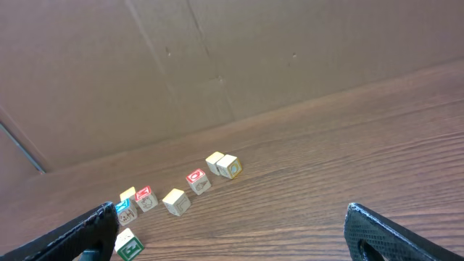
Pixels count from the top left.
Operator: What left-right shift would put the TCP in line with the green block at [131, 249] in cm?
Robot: Left 14.9 centimetres
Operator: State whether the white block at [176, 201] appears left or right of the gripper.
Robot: Left
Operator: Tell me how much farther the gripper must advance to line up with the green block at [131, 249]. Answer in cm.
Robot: 17.1 centimetres
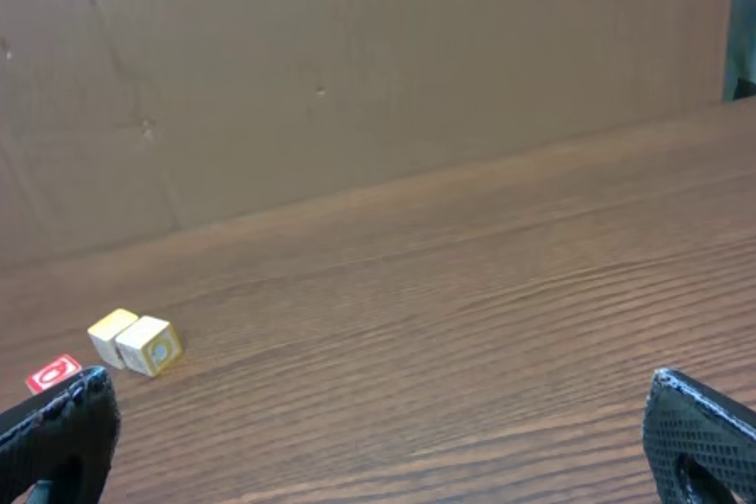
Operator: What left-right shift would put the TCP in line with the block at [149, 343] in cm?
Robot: Left 16.8 centimetres
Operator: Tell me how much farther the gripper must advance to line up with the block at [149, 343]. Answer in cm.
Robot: 24.3 centimetres
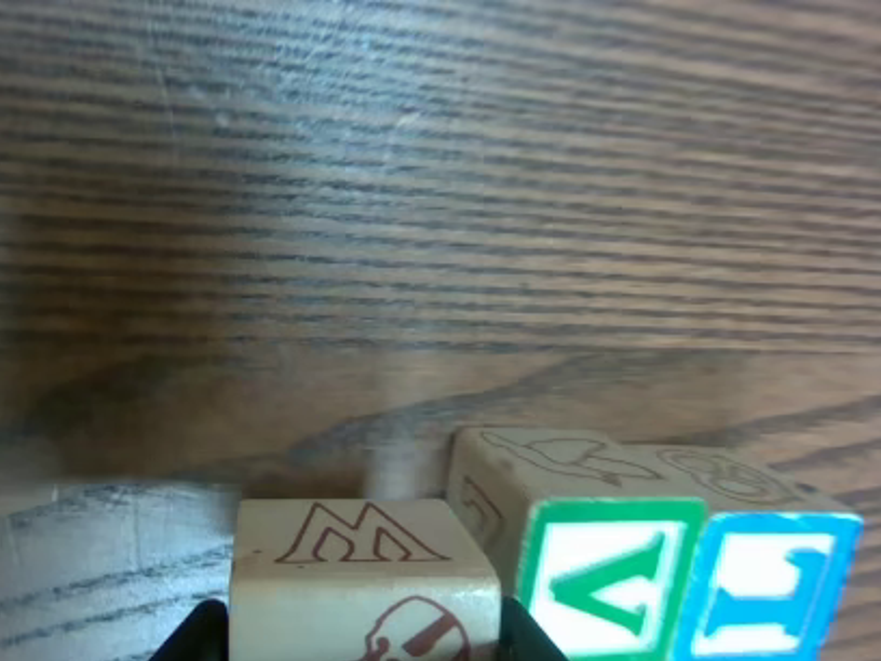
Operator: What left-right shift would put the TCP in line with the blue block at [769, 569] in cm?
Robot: Right 6.8 centimetres
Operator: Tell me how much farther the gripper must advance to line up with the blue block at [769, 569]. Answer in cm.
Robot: 1.7 centimetres
